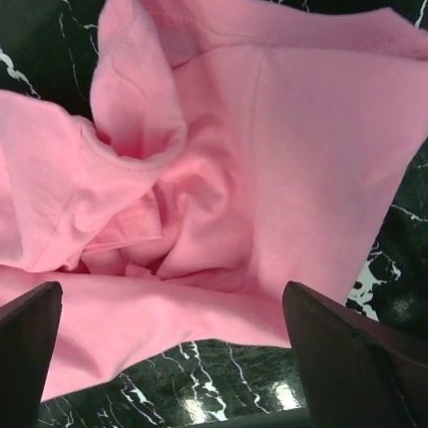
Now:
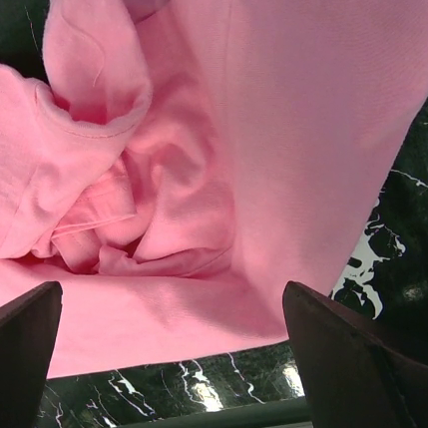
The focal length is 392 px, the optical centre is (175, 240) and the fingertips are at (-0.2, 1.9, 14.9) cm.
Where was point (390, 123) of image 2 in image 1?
[391, 165]
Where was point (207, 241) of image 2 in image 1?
[225, 262]
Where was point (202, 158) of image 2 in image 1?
[224, 188]
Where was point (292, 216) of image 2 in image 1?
[305, 242]
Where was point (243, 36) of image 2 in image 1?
[269, 92]
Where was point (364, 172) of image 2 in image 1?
[368, 207]
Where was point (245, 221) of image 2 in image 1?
[263, 246]
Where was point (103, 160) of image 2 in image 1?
[138, 189]
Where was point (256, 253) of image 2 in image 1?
[272, 273]
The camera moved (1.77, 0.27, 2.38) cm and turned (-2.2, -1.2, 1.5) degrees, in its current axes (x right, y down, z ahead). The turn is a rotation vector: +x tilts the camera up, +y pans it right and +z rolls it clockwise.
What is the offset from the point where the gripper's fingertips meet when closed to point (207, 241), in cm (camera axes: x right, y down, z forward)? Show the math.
In image 1: (225, 262)
Lens distortion: small
With the camera's turn undone = (225, 262) rotated by (2.2, 1.2, -1.5) degrees = (234, 246)
Parallax in x = 234 - 207 = 27 px
Pixels from centre = 234 - 175 = 59 px
Depth = (focal length * move right - pixels from centre * move ahead) / parallax = (392 * 1.77 - 59 * 2.38) / 27 = (693.84 - 140.42) / 27 = 553.42 / 27 = 20.5 cm
Right of the camera = (x - centre x) * depth / focal length = (207 - 175) * 20.5 / 392 = 1.7 cm
Down from the camera = (y - centre y) * depth / focal length = (241 - 240) * 20.5 / 392 = 0.1 cm
Offset = (right, down, depth) - fingertips = (1.7, 0.1, 20.5) - (-0.2, 1.9, 14.9) = (1.9, -1.8, 5.6) cm
Between the fingers? no
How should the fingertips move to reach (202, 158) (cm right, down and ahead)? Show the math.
In image 1: (224, 188)
Lens distortion: small
With the camera's turn undone = (224, 188) rotated by (2.2, 1.2, -1.5) degrees = (231, 171)
Parallax in x = 231 - 202 = 29 px
Pixels from centre = 231 - 175 = 56 px
Depth = (focal length * move right - pixels from centre * move ahead) / parallax = (392 * 1.77 - 56 * 2.38) / 29 = (693.84 - 133.28) / 29 = 560.56 / 29 = 19.3 cm
Right of the camera = (x - centre x) * depth / focal length = (202 - 175) * 19.3 / 392 = 1.3 cm
Down from the camera = (y - centre y) * depth / focal length = (158 - 240) * 19.3 / 392 = -4.0 cm
Offset = (right, down, depth) - fingertips = (1.3, -4.0, 19.3) - (-0.2, 1.9, 14.9) = (1.5, -5.9, 4.4) cm
Between the fingers? no
